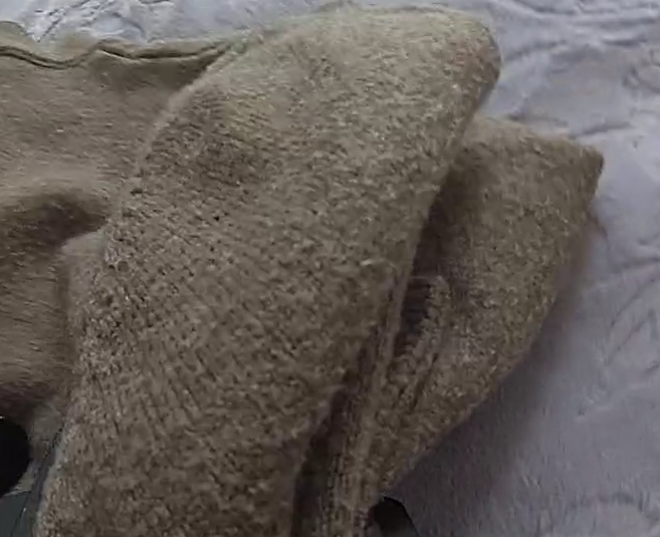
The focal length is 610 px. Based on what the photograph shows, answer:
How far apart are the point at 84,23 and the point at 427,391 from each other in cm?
26.3

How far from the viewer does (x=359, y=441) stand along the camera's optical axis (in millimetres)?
89

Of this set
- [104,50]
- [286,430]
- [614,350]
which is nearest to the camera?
[286,430]

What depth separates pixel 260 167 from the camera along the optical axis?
105 millimetres

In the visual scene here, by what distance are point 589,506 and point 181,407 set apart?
0.089 meters

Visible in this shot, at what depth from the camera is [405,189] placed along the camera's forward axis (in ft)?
0.311

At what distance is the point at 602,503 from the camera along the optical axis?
0.114 m

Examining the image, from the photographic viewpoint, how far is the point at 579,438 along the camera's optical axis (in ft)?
0.404

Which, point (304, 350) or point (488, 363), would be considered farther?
point (488, 363)

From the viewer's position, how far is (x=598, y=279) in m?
0.142

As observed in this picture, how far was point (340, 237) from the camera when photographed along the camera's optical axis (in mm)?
91

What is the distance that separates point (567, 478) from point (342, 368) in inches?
2.70

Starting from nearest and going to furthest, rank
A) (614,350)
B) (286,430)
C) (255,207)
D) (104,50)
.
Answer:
(286,430)
(255,207)
(614,350)
(104,50)

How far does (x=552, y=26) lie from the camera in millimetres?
186

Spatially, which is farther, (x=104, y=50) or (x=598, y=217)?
(x=104, y=50)

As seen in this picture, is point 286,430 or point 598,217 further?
point 598,217

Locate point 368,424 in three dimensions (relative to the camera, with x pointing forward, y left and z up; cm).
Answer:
(9.1, -0.6, -2.4)

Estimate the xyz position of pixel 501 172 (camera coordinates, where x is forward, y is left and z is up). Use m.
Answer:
(0.131, -0.039, 0.021)

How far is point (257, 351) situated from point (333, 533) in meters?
0.028

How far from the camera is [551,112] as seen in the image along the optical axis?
0.170m

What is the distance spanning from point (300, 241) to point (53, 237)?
0.310 feet

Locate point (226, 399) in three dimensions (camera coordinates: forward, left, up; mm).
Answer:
(81, 14, -18)

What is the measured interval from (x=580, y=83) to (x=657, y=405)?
9.9 cm
